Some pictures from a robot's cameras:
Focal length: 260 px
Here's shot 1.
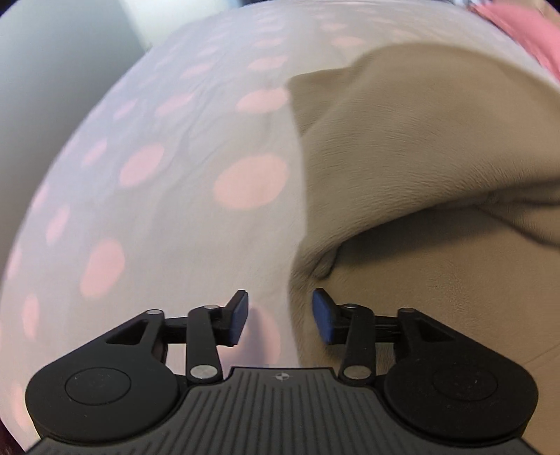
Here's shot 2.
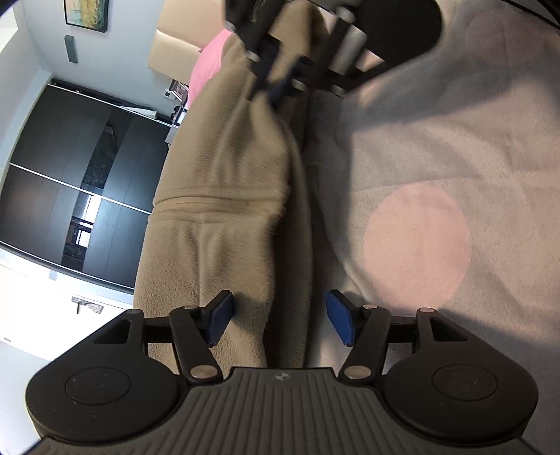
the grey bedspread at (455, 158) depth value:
4.8 inches
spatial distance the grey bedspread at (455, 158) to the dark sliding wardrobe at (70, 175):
108.4 inches
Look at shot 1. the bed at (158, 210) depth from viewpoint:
10.0 inches
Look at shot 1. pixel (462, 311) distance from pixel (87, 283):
13.7 inches
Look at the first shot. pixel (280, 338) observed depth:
6.6 inches
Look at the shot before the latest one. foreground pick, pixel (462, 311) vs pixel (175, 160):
pixel (462, 311)
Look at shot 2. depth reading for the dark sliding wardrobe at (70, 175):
71.3 inches
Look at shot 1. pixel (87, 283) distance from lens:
8.8 inches
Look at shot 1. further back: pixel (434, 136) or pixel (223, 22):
pixel (223, 22)
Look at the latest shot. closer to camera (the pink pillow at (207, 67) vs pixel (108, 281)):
the pink pillow at (207, 67)
